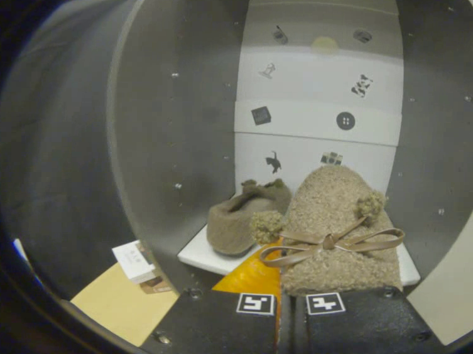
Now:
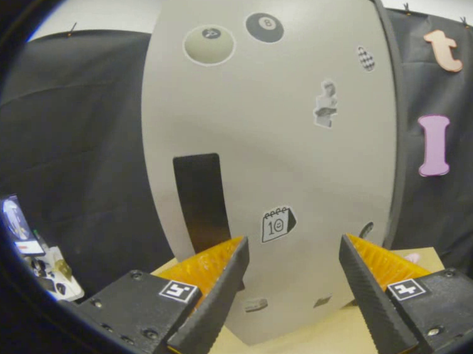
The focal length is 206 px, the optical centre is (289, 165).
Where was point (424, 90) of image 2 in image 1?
hidden
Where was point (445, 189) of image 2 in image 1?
hidden
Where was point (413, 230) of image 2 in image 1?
hidden
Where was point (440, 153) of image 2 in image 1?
hidden
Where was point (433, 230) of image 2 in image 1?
hidden
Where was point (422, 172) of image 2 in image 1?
hidden
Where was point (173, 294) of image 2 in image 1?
on the gripper
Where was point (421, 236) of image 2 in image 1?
hidden
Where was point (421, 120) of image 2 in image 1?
hidden
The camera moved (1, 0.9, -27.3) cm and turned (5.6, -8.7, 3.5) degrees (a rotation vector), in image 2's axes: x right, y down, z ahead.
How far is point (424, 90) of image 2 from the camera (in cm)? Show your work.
Match in image 1: hidden, so can't triangulate
Depth ≈ 71.1 cm
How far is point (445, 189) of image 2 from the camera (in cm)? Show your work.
Match in image 1: hidden, so can't triangulate
Depth ≈ 76.7 cm
